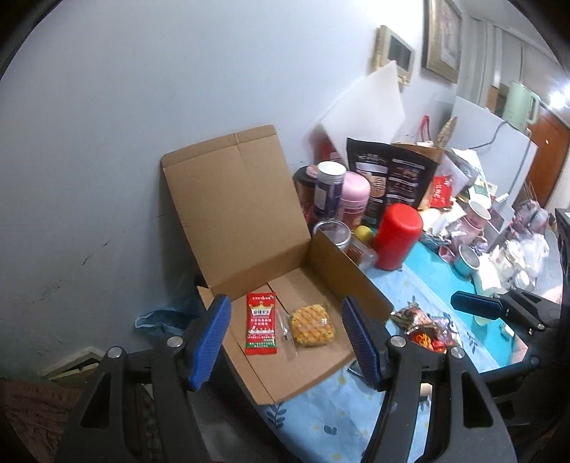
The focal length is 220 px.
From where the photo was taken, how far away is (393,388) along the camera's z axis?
0.050 m

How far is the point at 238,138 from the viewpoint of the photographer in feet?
1.194

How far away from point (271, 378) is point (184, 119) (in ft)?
1.547

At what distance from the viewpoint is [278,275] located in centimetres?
47.7

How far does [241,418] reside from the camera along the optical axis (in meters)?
0.492

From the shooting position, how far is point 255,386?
256mm

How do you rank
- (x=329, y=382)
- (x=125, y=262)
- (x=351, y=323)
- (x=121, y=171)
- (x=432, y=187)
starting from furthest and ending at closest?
(x=432, y=187) > (x=125, y=262) > (x=329, y=382) > (x=121, y=171) > (x=351, y=323)

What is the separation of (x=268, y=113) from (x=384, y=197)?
1.170ft

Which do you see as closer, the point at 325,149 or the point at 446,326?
the point at 446,326

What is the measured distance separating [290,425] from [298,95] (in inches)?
24.63

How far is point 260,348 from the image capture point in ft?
1.212

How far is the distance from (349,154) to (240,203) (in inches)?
12.26

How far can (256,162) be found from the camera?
0.383 meters

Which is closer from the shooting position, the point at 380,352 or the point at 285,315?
the point at 380,352

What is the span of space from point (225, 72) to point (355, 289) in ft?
1.478

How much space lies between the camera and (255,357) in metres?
0.363

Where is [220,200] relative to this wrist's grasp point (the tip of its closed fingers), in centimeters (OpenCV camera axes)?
(-11.0, -10.4, 23.1)

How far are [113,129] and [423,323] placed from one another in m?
0.647

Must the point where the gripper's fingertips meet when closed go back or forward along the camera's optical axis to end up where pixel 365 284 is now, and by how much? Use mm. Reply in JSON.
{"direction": "forward", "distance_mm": 229}

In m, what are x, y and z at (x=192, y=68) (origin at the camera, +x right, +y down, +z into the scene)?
(-0.144, -0.268, 0.241)

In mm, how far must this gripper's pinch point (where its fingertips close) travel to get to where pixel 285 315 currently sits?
307

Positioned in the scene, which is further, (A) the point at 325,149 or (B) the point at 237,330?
(A) the point at 325,149

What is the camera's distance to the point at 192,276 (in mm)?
518

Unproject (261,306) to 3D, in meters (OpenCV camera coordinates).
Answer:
(-0.046, 0.134, 0.427)

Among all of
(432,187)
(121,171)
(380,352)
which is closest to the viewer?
(380,352)

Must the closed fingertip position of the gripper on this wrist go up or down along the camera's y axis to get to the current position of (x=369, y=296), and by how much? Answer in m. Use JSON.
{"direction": "down", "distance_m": 0.065}

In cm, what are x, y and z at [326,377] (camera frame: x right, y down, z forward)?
(7.7, 25.2, 34.0)
